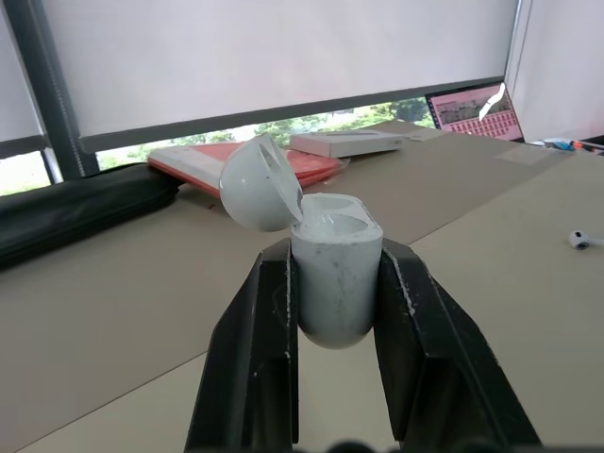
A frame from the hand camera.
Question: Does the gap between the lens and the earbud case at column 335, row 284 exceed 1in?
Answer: yes

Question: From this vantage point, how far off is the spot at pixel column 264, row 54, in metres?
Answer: That's 0.77m.

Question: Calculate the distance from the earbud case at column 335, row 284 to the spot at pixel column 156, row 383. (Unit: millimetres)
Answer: Looks like 176mm.

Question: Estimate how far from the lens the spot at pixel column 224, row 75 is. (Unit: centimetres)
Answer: 73cm or so.

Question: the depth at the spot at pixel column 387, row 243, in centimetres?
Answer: About 9cm from the camera.

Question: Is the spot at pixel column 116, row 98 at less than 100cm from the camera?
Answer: yes

